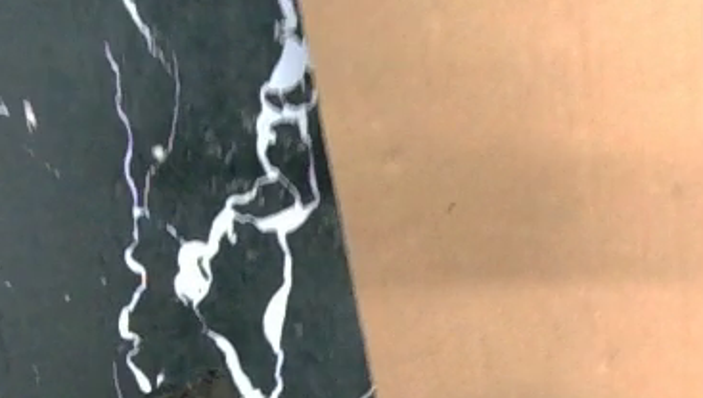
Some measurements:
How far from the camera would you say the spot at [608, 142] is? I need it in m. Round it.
Approx. 0.19 m
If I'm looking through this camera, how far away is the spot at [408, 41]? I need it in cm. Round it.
Approx. 19 cm
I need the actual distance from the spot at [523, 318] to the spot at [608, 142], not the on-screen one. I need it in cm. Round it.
Approx. 5 cm
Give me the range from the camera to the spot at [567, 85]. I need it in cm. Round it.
Approx. 19 cm
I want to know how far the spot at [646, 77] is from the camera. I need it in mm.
Approx. 184 mm
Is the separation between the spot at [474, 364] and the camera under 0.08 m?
Nope
